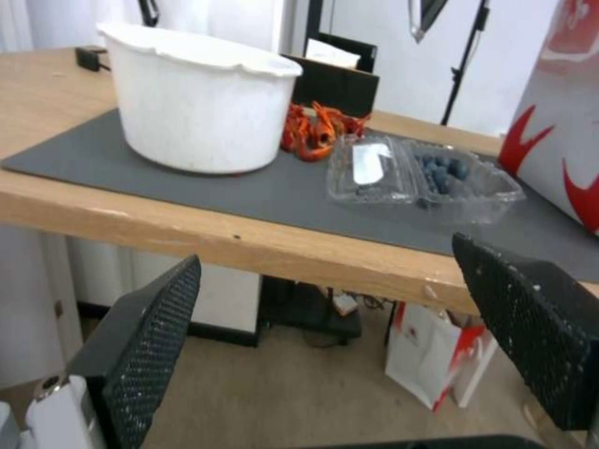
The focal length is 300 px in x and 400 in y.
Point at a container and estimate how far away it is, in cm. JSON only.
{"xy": [204, 98], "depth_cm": 28.3}
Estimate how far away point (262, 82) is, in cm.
30.1
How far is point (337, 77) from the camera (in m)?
0.681
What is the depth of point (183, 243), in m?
0.250
